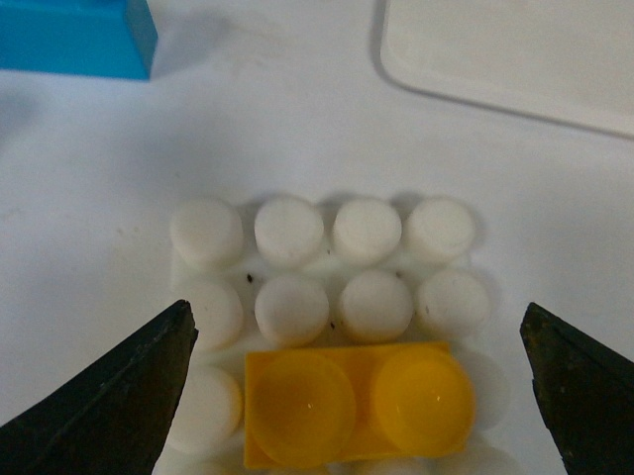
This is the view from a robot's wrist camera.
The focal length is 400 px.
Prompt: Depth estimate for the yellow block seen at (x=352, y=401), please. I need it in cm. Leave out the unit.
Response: 9.8

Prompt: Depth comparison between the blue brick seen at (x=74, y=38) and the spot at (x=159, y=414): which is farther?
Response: blue brick seen at (x=74, y=38)

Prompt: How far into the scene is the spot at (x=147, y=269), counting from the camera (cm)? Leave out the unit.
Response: 16.2

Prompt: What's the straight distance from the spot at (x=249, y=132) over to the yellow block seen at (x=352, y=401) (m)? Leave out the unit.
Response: 0.141

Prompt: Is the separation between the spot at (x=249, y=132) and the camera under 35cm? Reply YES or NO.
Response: YES

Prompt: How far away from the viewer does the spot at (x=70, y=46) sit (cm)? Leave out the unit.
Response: 17.7

